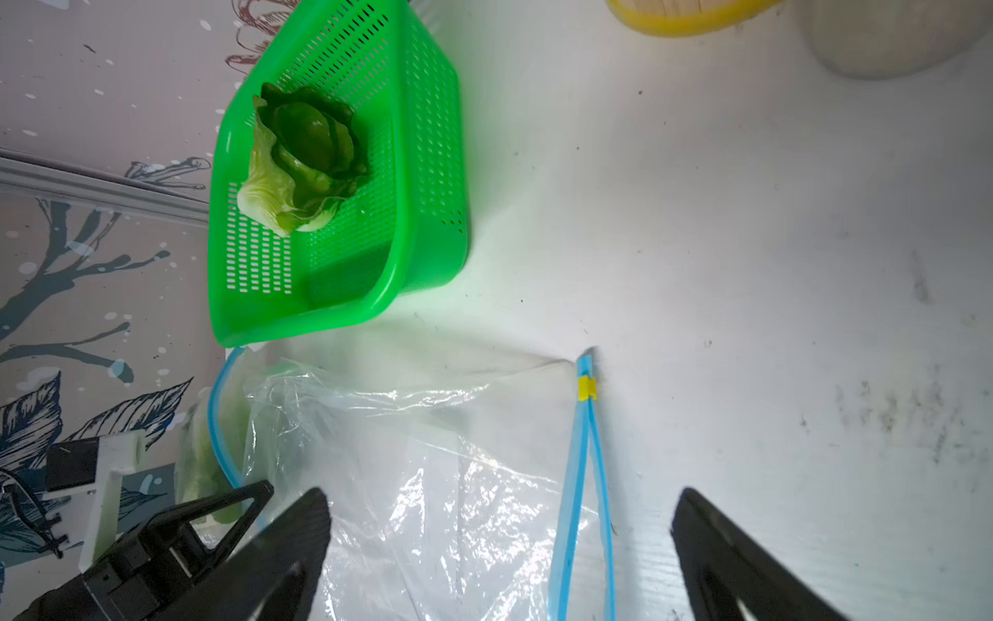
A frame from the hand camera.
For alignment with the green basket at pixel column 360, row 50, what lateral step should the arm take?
It's 5.2 in to the left.
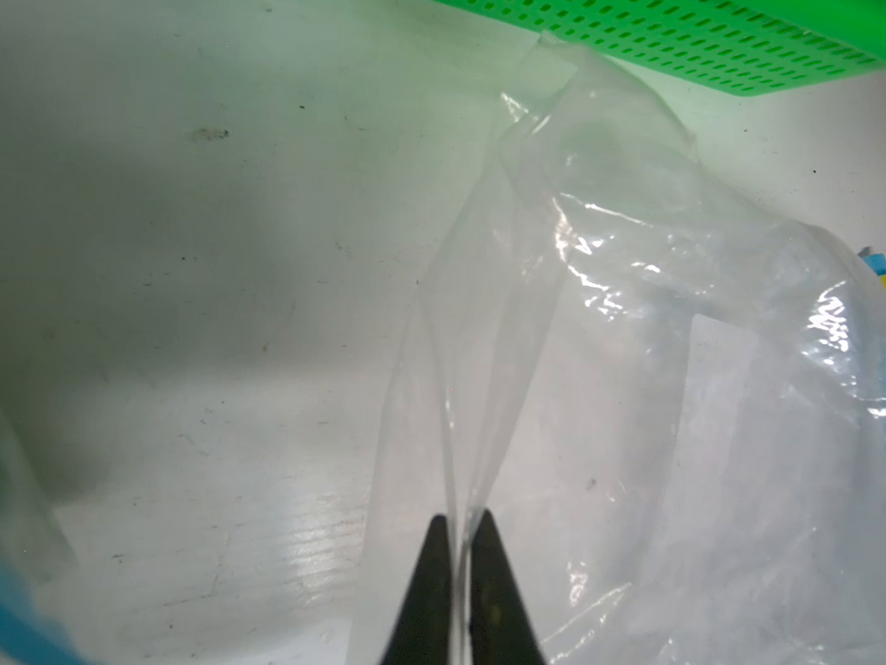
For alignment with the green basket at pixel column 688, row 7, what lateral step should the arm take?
It's 3.2 in to the right.
